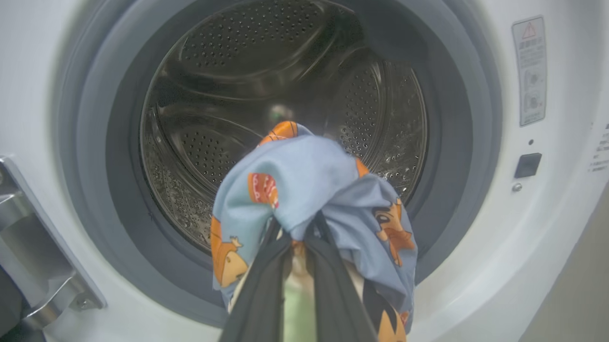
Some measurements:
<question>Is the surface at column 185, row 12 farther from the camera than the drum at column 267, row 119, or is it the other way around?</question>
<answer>the drum at column 267, row 119</answer>
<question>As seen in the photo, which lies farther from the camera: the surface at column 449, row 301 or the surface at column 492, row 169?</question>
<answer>the surface at column 449, row 301</answer>
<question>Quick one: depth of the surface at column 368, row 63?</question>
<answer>49.7 centimeters</answer>
